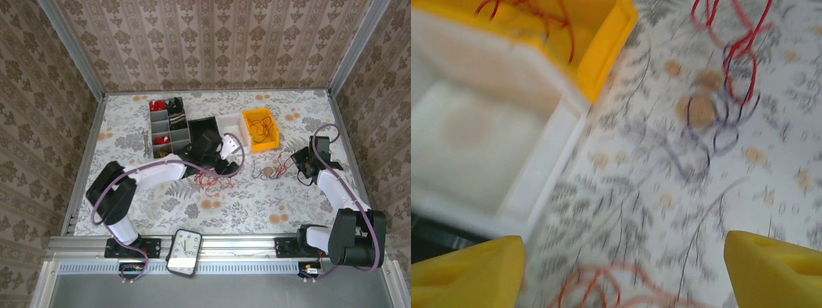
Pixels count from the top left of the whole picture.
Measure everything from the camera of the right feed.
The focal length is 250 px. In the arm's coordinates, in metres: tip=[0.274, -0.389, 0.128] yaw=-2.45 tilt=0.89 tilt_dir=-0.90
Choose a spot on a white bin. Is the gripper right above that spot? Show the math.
White bin: at (555, 167)
Spot straight below the gripper: (619, 259)
Offset right in the picture ≈ -0.048 m
Offset up in the picture ≈ 0.063 m
Picture right, in the arm's axes = (cos(yaw), sin(yaw)) = (cos(-2.45), sin(-2.45)) = (-0.770, -0.638)
Picture up, in the arm's axes = (-sin(yaw), cos(yaw)) = (0.638, -0.770)
Move = offset right * picture right + offset up * picture up = -0.048 * (-0.770, -0.638) + 0.063 * (0.638, -0.770) = (0.077, -0.018) m
New position = tip + move = (0.274, -0.389) + (0.077, -0.018) = (0.351, -0.407) m
Length of the move = sqrt(0.077^2 + (-0.018)^2) = 0.079 m
Lined up (within 0.02 m)? 0.079 >= 0.02, so no
